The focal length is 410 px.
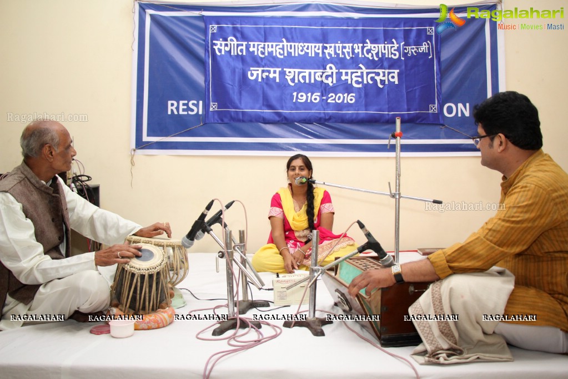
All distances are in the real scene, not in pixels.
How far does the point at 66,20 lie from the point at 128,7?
58 centimetres

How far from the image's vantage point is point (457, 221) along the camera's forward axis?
3.94m

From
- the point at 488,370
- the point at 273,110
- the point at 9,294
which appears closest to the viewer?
the point at 488,370

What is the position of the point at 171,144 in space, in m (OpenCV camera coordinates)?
(-1.03, -0.42, 3.78)

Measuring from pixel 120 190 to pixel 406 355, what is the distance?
3114 millimetres

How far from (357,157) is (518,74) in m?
1.77

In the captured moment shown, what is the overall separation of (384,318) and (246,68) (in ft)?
9.43

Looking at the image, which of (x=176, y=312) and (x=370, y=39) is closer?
(x=176, y=312)

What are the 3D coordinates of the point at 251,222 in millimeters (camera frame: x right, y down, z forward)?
(-305, 303, 3836)

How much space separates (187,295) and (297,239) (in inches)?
43.8

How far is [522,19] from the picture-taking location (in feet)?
13.0

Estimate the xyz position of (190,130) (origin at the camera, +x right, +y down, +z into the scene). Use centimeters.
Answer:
(-86, -54, 377)

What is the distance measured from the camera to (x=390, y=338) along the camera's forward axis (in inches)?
59.2

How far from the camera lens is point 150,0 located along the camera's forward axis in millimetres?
3775

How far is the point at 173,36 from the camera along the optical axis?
149 inches

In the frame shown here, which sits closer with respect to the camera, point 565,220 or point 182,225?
point 565,220

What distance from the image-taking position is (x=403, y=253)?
348 centimetres

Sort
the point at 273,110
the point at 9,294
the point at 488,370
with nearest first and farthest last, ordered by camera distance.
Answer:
the point at 488,370 < the point at 9,294 < the point at 273,110

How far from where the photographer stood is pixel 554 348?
1.42 metres

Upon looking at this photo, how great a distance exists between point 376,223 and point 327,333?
234 centimetres

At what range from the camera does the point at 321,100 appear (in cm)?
380

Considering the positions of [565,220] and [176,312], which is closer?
[565,220]

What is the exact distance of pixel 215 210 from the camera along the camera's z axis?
3.78 metres
